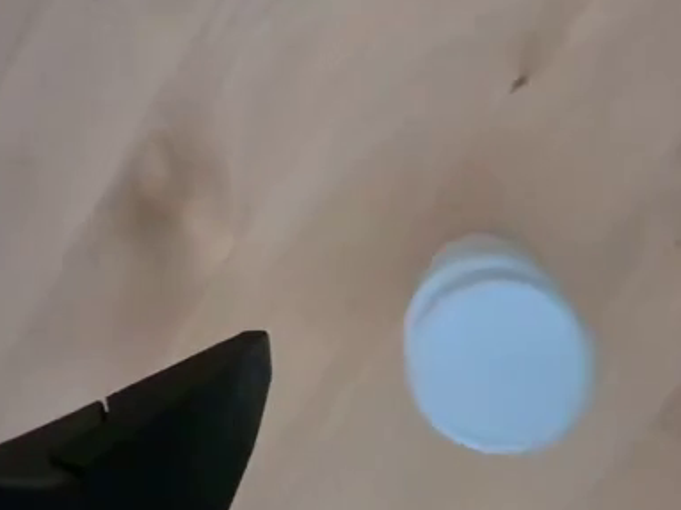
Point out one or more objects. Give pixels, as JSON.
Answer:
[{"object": "sixth bottle", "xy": [498, 361]}]

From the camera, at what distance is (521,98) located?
0.16 m

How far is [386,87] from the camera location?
0.16 metres

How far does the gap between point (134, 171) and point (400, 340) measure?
94 millimetres

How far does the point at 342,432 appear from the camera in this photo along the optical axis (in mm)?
176

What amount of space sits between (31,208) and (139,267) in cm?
3.8

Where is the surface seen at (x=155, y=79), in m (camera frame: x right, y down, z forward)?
(-0.053, -0.051, 0.174)

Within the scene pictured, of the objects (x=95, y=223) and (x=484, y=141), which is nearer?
(x=484, y=141)

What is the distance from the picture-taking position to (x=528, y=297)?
102mm

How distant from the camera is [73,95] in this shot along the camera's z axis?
17.9cm

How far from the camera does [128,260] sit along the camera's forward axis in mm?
182

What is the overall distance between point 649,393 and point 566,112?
85mm

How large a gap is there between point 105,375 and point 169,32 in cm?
10.5

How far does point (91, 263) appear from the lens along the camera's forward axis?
0.18 m

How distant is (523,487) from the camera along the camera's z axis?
16.9cm

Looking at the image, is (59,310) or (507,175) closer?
(507,175)

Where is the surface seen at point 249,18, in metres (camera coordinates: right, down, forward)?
(-0.025, -0.067, 0.168)
